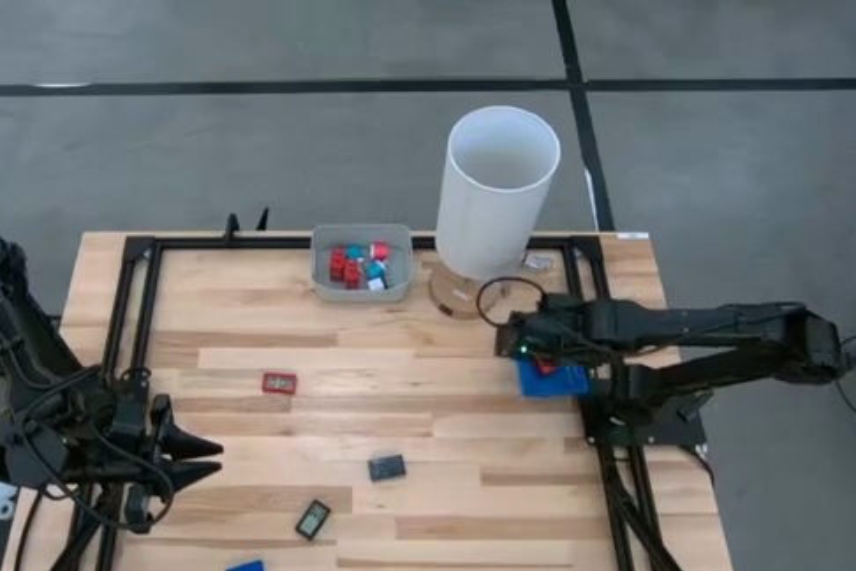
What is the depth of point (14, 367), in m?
0.693
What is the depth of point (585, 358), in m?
0.757
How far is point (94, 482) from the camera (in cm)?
66.7
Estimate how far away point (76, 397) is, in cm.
69.7
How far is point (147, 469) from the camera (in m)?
0.655
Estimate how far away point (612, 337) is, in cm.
72.5
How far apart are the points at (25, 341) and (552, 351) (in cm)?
70.2
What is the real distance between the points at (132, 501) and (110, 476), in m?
0.072
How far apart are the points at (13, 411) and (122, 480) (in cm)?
15.6
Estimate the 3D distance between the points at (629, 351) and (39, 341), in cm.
84.4
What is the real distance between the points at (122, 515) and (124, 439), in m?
0.081
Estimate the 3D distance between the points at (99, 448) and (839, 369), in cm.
89.9
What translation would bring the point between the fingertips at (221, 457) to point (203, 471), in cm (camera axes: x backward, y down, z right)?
2.0, 1.2, -1.7
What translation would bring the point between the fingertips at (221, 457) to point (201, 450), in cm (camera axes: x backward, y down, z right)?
-1.1, -0.6, -2.7
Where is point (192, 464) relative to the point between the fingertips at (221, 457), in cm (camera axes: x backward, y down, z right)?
2.3, 0.3, -2.9
